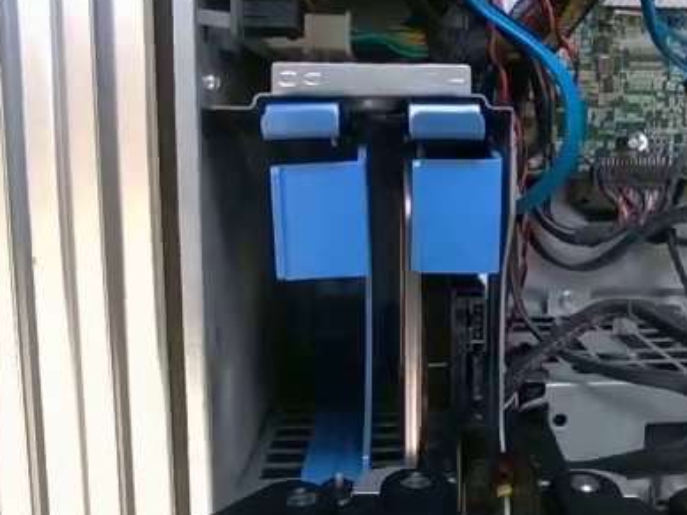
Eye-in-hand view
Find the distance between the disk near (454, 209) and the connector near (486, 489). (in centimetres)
6.0 centimetres
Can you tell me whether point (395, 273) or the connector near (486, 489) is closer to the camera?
the connector near (486, 489)
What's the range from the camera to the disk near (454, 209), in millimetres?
157 millimetres
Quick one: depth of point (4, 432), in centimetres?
33.1 centimetres
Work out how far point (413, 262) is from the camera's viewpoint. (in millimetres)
160 millimetres
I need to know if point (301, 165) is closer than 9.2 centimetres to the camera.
no
